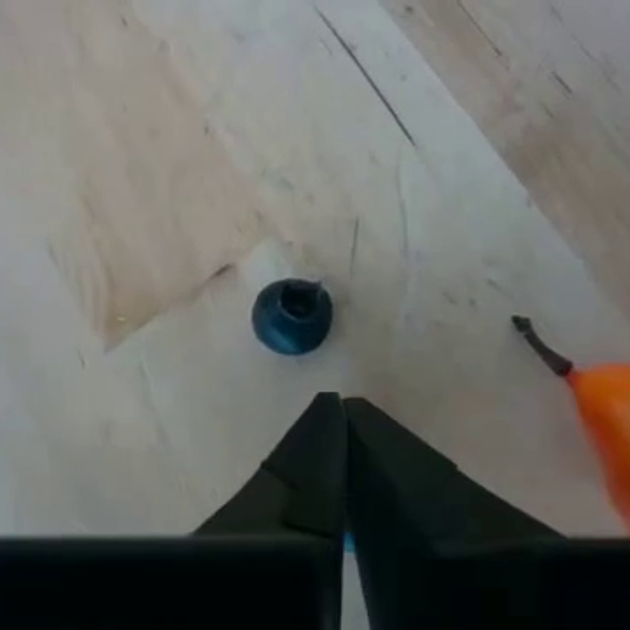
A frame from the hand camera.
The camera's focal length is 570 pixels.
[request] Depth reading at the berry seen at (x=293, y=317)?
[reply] It's roughly 11 centimeters from the lens.
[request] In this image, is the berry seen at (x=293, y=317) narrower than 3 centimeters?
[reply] Yes
